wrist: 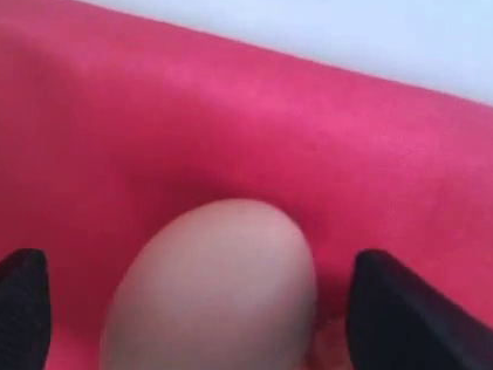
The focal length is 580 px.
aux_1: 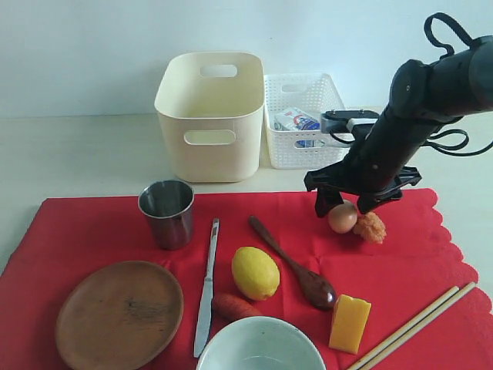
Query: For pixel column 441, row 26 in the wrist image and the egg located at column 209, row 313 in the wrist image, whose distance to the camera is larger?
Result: pixel column 441, row 26 in the wrist image
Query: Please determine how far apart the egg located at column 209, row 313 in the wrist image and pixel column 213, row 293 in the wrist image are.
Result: 0.4 centimeters
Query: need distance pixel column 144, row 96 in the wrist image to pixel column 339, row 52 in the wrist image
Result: 4.7 centimeters
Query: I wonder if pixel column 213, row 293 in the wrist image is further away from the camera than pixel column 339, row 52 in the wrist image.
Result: no
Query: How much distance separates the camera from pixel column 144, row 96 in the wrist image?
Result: 13.2 centimeters
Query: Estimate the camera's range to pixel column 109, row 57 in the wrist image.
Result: 13.0 centimeters
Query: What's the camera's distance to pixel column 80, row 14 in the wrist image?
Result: 12.9 centimeters
